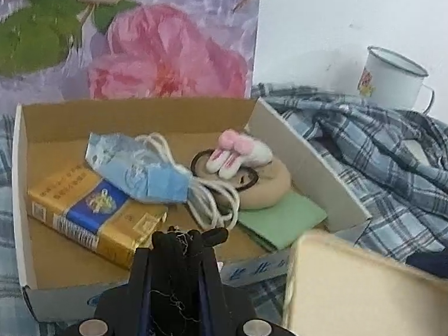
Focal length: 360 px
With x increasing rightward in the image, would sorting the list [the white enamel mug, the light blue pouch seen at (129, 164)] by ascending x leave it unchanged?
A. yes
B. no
B
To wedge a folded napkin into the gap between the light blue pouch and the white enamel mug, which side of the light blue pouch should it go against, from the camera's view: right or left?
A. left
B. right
B
